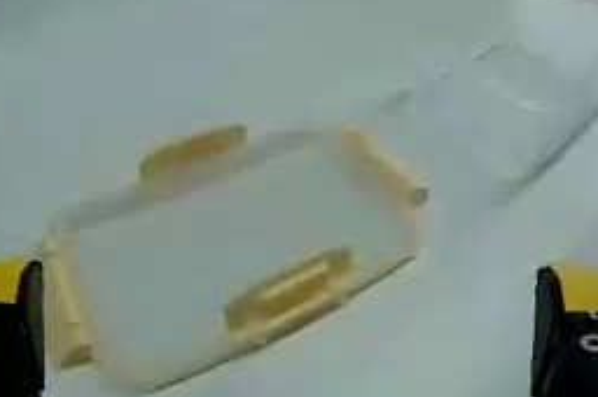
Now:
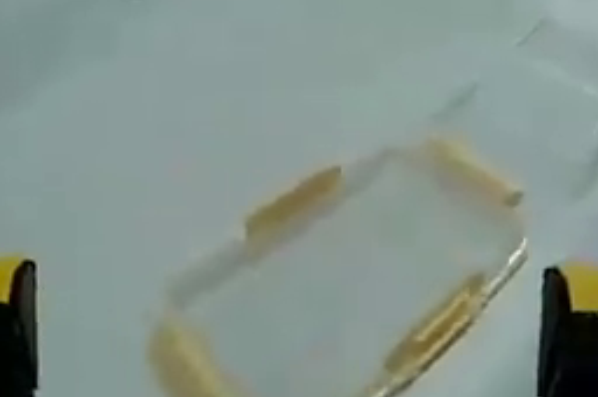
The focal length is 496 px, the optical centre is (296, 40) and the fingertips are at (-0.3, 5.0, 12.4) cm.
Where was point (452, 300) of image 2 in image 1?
[306, 268]
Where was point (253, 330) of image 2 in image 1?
[123, 265]
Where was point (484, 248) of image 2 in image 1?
[371, 235]
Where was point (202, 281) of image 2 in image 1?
[90, 214]
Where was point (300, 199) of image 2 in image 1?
[192, 152]
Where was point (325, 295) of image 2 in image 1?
[200, 247]
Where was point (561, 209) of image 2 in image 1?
[470, 214]
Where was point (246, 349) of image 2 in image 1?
[112, 280]
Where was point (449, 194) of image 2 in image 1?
[353, 181]
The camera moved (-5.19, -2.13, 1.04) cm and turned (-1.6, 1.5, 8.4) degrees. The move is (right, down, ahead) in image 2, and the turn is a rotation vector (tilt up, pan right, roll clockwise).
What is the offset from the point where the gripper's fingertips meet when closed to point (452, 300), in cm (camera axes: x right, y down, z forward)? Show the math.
Same point in image 1: (306, 268)
Lens distortion: too large to triangulate
Depth ~ 18.0 cm
Right of the camera ~ 6.5 cm
Down from the camera ~ 10.9 cm
Offset = (right, down, depth) - fingertips = (6.5, 10.9, 18.0) - (-0.3, 5.0, 12.4) = (6.8, 5.9, 5.6) cm
Would the fingertips close on that exact spot? no
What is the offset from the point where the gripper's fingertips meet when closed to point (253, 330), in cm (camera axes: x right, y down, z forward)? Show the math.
Same point in image 1: (123, 265)
Lens distortion: too large to triangulate
Depth ~ 20.6 cm
Right of the camera ~ -2.1 cm
Down from the camera ~ 13.8 cm
Offset = (right, down, depth) - fingertips = (-2.1, 13.8, 20.6) - (-0.3, 5.0, 12.4) = (-1.8, 8.8, 8.2) cm
Would the fingertips close on that exact spot? no
